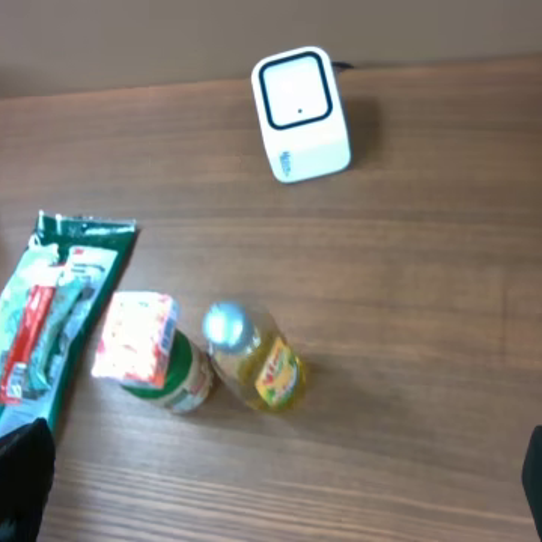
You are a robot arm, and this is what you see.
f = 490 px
How wide is the white rounded-rectangular scanner at pixel 291,77, so I know how far to open the claw? Use centimetres.
Roughly 9.0 cm.
How long is the white rounded-rectangular scanner at pixel 291,77 in actual size? Use centimetres.
Somewhere around 14.2 cm.
